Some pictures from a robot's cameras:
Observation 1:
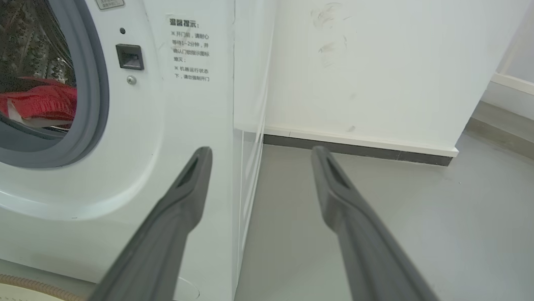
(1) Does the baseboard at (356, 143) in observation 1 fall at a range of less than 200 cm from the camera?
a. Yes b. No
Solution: a
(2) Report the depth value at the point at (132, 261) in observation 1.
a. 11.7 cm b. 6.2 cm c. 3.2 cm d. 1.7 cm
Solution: b
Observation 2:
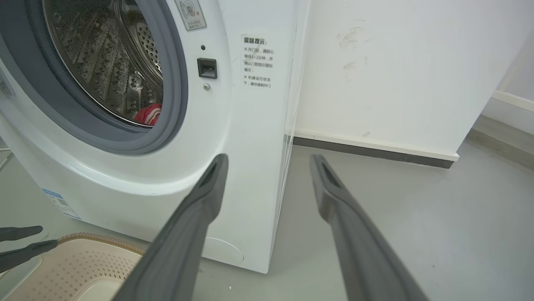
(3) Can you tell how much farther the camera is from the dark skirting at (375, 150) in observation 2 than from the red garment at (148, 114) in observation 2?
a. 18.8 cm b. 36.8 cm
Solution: b
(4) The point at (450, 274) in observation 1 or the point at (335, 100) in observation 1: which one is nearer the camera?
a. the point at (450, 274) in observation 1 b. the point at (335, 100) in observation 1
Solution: a
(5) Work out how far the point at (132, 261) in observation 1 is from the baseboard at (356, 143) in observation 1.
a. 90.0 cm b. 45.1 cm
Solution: a
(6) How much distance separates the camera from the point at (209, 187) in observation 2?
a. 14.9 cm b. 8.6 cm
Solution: b
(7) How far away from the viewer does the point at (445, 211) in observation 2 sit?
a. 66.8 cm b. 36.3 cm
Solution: a
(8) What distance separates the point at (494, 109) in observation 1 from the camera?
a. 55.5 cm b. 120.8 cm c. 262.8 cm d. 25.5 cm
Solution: b
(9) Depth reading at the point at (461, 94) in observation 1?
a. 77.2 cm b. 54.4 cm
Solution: a
